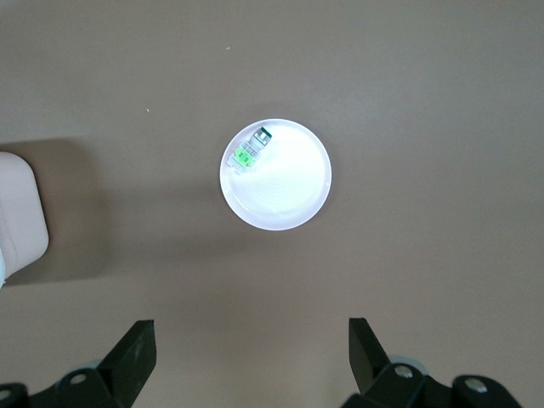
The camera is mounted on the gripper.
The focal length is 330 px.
Give your best guess for how wide the pink plate is. (Unit: mm) 185 mm
Depth estimate for the green component, please. (Unit: mm) 525 mm
Tell me the distance from the viewpoint to the pink plate. (Unit: mm) 566 mm
